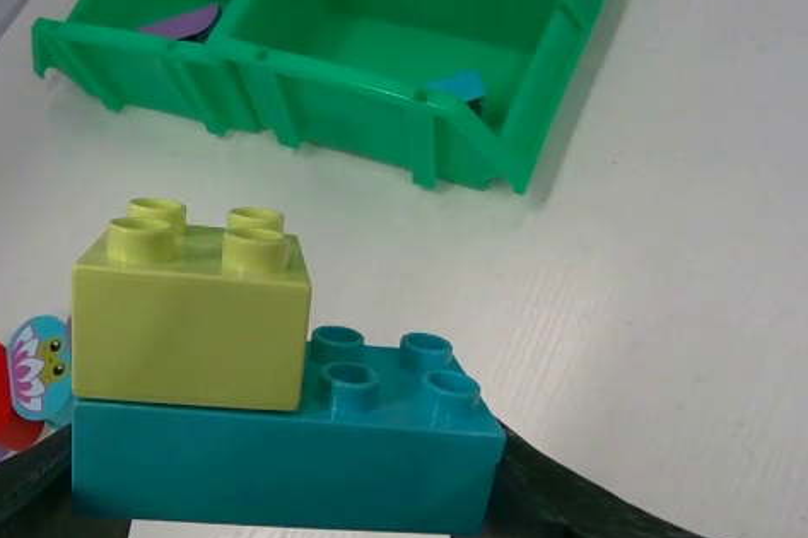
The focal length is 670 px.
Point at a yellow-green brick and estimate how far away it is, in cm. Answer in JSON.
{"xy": [190, 320], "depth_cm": 8.7}
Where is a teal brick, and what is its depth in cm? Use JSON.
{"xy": [286, 456], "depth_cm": 9.8}
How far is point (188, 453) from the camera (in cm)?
9.7
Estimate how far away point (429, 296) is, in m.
0.36
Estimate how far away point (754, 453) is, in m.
0.30
